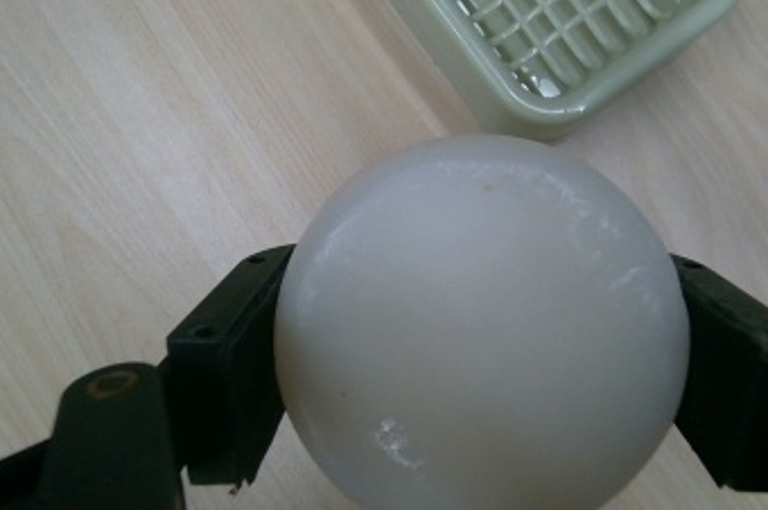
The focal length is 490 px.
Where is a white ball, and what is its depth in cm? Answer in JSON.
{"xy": [482, 321], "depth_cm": 7.0}
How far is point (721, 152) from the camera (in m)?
0.171
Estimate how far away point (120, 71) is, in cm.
17.5
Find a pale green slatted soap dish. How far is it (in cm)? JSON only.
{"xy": [543, 39], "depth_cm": 15.5}
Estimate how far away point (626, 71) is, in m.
0.136
